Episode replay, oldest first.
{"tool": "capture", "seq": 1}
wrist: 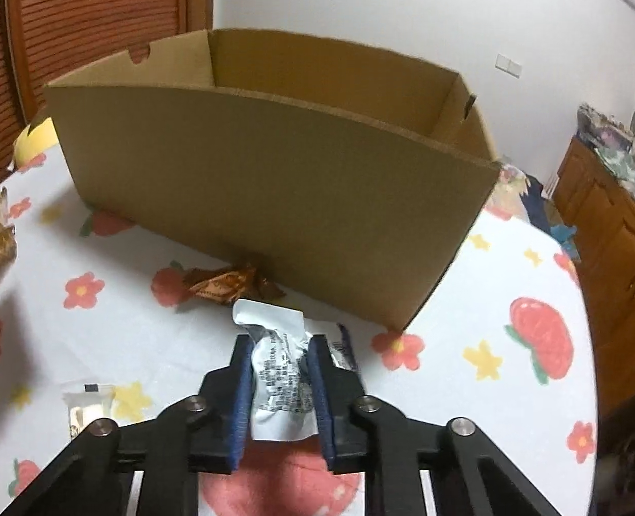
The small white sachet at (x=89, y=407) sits 11.5 centimeters from the camera.
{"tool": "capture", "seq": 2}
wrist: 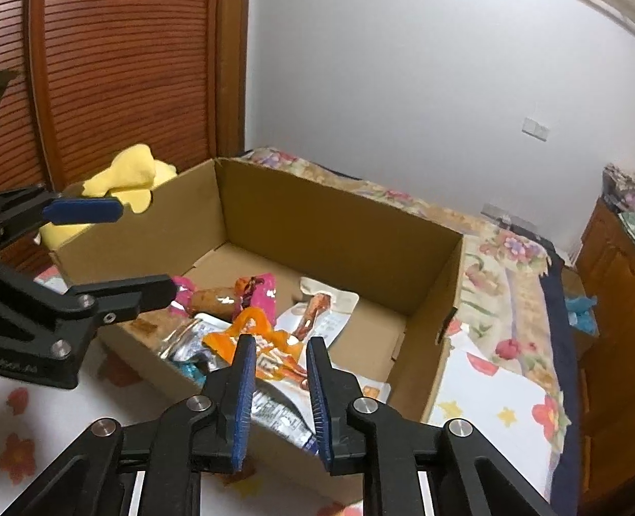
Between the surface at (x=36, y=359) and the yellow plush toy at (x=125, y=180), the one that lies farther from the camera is the yellow plush toy at (x=125, y=180).
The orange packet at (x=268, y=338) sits 27.9 centimeters from the camera.
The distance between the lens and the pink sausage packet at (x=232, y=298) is 31.4 centimeters.
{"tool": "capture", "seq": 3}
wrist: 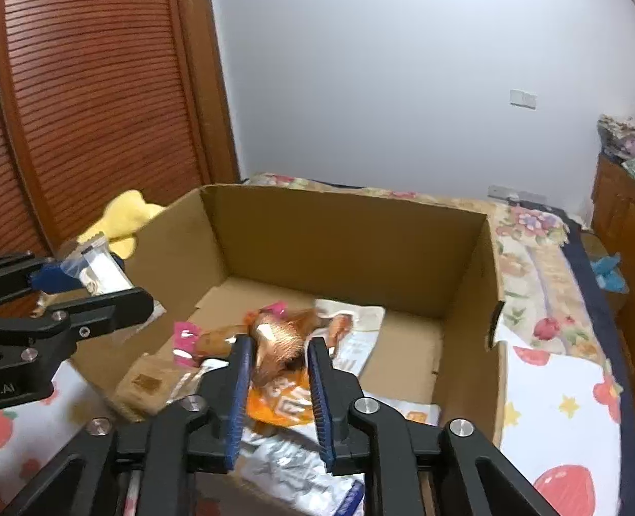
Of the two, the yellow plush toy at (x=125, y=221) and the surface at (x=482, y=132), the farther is the surface at (x=482, y=132).
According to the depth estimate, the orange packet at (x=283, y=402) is 20.7 centimeters from the camera.
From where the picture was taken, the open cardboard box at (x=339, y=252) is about 31.4 centimeters away.
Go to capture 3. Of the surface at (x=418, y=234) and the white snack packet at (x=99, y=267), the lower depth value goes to the white snack packet at (x=99, y=267).
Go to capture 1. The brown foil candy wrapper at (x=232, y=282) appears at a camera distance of 17.6 centimeters.
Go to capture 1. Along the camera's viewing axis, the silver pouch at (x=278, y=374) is 11.1 centimeters out.
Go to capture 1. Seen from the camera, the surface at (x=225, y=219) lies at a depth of 17.6 centimeters.
